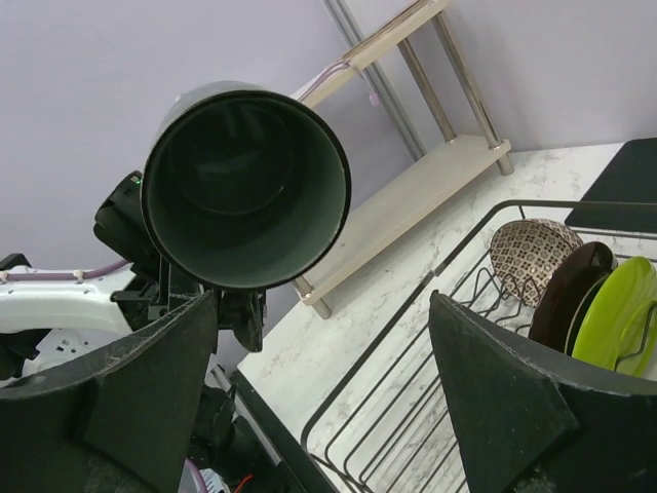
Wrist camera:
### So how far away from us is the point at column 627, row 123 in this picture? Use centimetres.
Approximately 64.6 cm.

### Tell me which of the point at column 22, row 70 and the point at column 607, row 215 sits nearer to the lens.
Should be the point at column 607, row 215.

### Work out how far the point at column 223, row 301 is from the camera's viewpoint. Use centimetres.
20.7 cm, roughly.

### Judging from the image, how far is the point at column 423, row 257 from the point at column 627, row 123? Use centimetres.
It's about 39.3 cm.

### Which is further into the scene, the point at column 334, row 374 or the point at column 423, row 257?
The point at column 423, row 257.

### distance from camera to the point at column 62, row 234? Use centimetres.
Roughly 74.0 cm from the viewpoint.

